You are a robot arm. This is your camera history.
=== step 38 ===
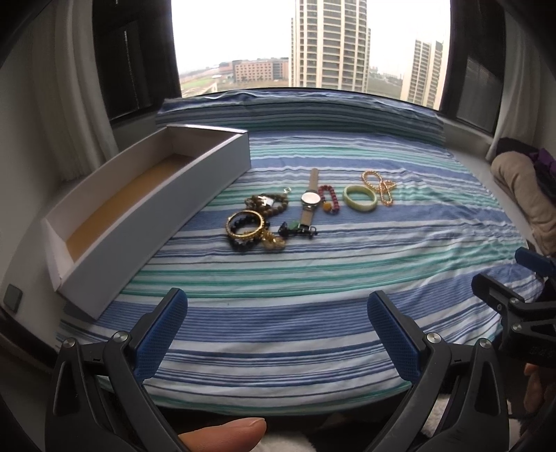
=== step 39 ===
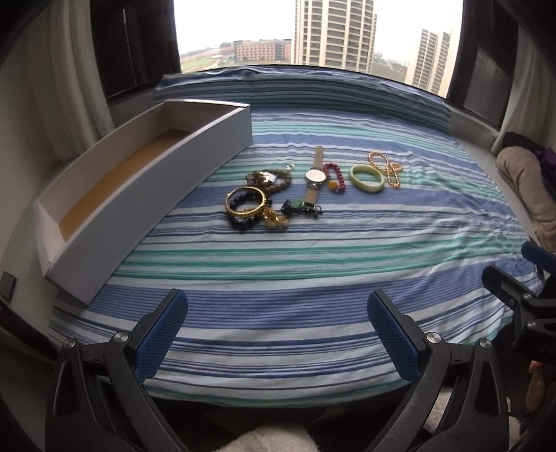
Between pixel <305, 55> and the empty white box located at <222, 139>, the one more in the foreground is the empty white box located at <222, 139>.
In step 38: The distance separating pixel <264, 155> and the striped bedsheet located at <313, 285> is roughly 36 cm.
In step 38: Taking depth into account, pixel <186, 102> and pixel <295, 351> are 77 cm apart.
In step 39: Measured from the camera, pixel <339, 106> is 58 cm away.
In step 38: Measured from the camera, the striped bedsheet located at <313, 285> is 27 cm away.
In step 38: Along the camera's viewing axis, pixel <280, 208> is 37 cm out.
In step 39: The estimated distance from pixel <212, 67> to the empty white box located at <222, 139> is 54 cm.
